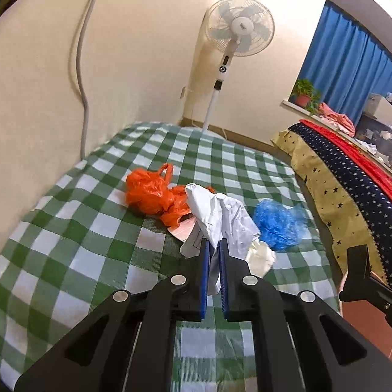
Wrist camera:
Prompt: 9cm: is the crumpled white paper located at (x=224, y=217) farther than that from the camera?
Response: Yes.

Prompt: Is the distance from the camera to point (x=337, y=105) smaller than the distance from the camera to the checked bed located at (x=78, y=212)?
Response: No.

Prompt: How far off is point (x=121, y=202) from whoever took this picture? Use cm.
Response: 24

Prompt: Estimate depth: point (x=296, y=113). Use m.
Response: 1.30

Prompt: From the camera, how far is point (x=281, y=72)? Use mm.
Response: 1110

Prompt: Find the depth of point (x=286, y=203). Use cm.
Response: 34

